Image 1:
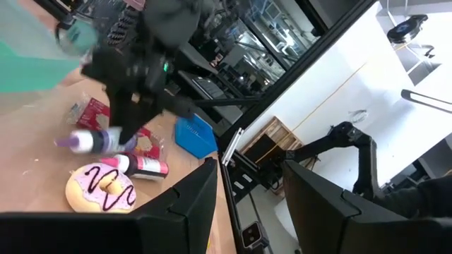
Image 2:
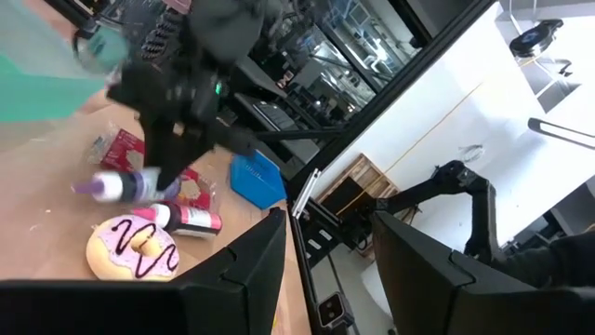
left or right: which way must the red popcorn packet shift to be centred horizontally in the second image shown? right
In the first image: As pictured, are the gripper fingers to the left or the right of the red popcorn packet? right
